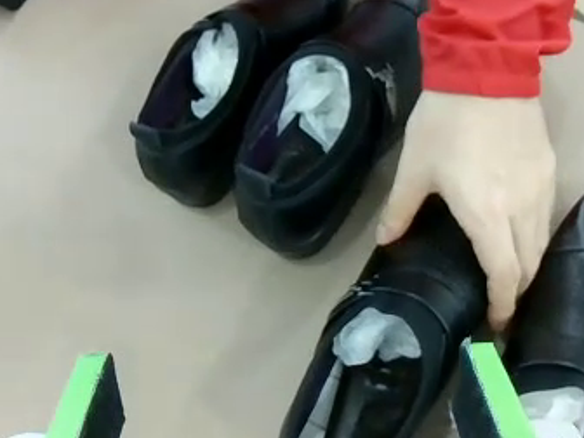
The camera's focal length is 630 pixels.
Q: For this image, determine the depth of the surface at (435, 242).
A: 37.8 cm.
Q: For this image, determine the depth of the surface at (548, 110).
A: 46.0 cm.
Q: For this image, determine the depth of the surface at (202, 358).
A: 44.7 cm.
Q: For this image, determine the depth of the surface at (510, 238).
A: 34.7 cm.
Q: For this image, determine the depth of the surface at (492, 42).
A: 32.9 cm.
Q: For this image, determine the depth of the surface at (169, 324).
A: 46.1 cm.
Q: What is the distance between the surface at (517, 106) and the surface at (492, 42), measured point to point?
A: 4.2 cm.
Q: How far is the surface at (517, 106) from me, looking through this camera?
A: 34.7 cm.
